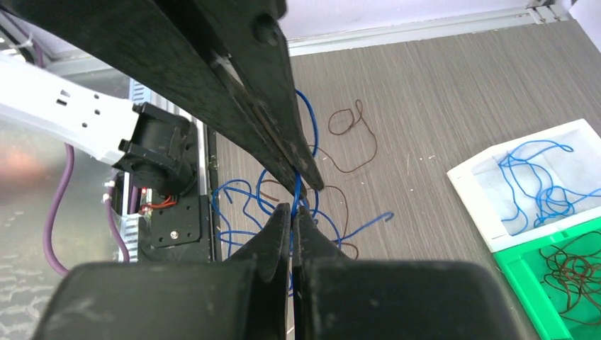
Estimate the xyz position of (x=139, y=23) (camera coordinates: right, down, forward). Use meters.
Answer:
(-0.038, -0.036, 0.073)

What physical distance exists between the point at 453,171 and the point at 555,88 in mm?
285

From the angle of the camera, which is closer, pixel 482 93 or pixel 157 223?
pixel 157 223

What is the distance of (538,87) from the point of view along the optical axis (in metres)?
0.53

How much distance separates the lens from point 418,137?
0.49m

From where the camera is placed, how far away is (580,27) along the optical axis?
0.58m

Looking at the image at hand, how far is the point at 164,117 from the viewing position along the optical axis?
356mm

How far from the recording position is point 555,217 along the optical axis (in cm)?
42.4

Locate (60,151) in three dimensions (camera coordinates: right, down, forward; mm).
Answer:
(-388, -36, 498)

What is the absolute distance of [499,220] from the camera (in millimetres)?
388

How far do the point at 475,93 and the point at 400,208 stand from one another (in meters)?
0.26

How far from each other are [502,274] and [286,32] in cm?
56.0

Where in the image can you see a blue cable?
[297,189]

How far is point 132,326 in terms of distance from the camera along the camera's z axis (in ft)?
0.10

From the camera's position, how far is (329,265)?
0.112ft

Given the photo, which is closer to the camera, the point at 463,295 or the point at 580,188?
the point at 463,295

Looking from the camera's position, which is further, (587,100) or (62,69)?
(62,69)

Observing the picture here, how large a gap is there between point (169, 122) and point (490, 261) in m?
0.45
